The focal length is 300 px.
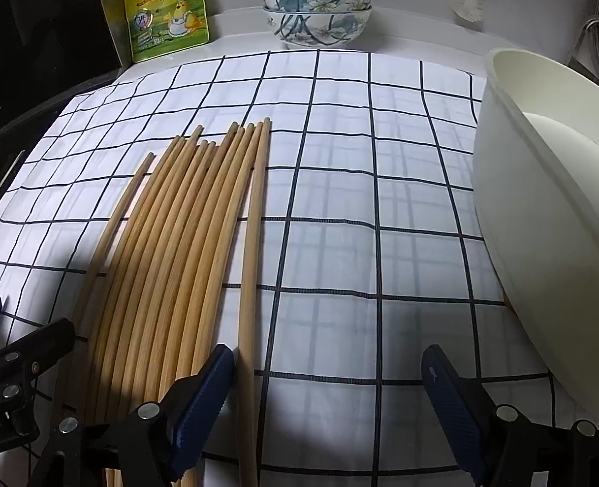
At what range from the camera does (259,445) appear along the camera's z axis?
0.10m

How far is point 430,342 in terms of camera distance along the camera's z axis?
12.0cm

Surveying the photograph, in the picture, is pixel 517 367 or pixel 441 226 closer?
pixel 517 367

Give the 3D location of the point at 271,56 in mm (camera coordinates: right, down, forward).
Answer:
(-30, -182, 253)

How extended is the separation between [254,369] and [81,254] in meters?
0.14

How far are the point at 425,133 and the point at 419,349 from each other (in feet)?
0.52

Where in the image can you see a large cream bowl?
[585, 238]

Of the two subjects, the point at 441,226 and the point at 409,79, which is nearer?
the point at 441,226

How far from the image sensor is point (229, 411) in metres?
0.11

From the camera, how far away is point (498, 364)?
0.11 meters

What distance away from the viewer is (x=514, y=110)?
85 mm

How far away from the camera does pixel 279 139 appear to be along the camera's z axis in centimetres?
19.9

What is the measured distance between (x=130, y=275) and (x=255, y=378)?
0.09m

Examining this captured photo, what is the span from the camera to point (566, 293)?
0.243 feet

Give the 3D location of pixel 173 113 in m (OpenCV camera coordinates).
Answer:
(-0.112, -0.116, 0.234)

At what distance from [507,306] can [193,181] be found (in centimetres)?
19.3

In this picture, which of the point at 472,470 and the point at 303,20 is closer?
the point at 472,470

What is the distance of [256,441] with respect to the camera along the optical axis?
0.10 m
